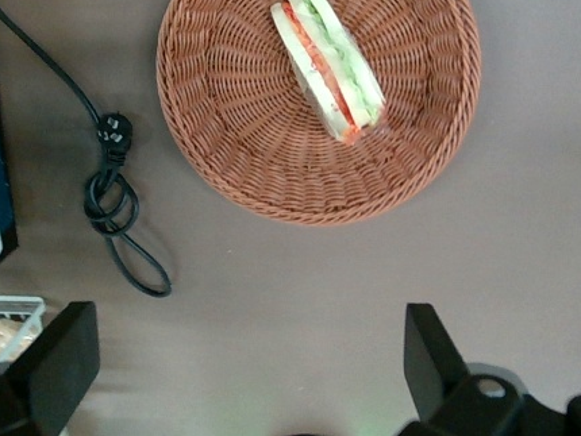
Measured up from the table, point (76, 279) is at 0.0 cm.
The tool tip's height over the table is 38.5 cm.
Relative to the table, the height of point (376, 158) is 1.6 cm.
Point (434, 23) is 3.1 cm above the table.
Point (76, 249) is 0.0 cm above the table.
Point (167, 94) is 5.1 cm above the table.
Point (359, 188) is 3.4 cm above the table.
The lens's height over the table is 52.2 cm.
